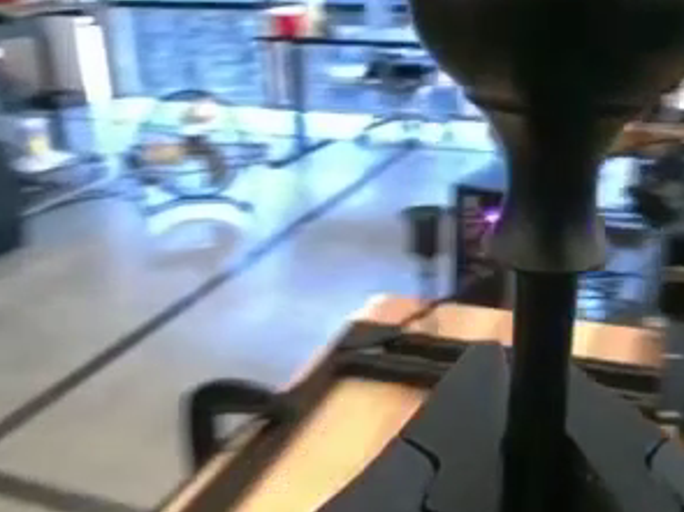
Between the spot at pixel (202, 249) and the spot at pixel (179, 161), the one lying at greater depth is the spot at pixel (179, 161).
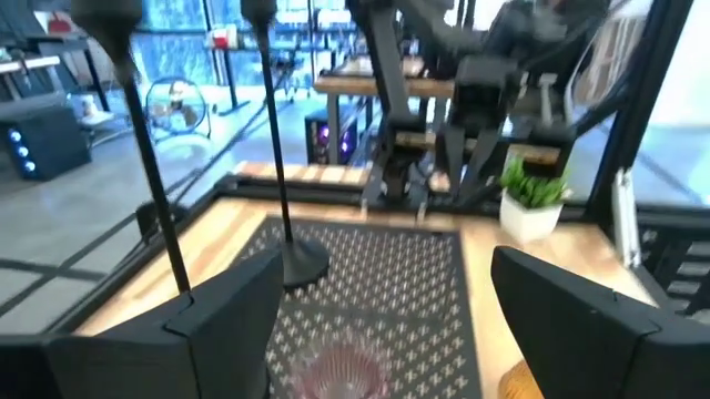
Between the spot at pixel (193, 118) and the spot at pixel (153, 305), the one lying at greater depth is the spot at pixel (193, 118).
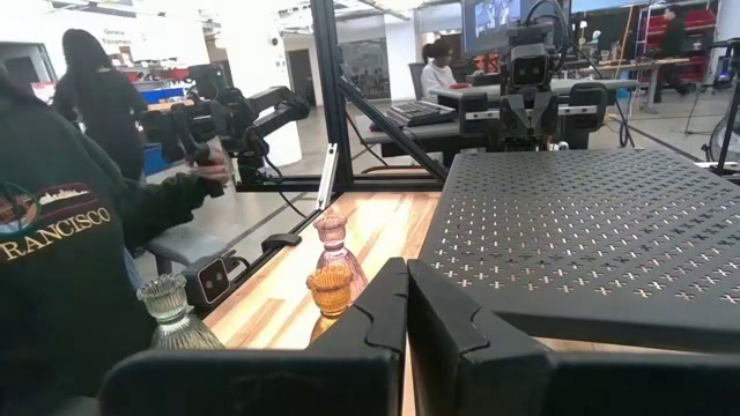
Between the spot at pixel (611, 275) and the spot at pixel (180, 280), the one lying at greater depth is the spot at pixel (180, 280).
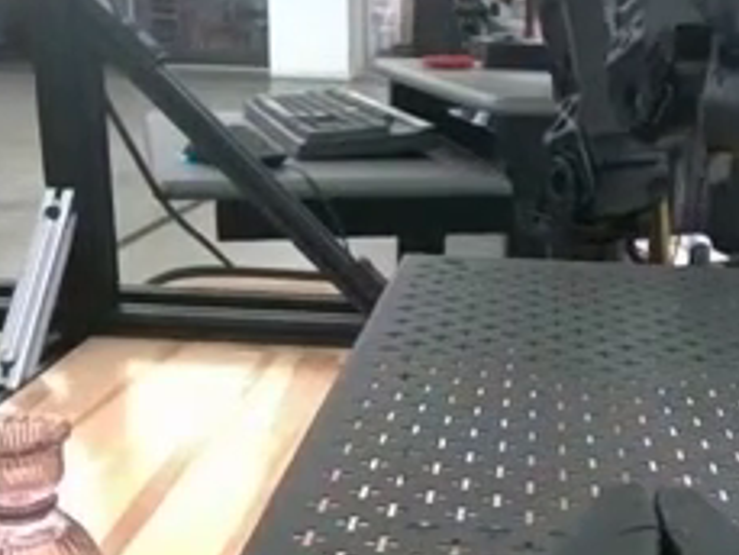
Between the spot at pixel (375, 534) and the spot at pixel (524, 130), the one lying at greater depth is the spot at pixel (524, 130).
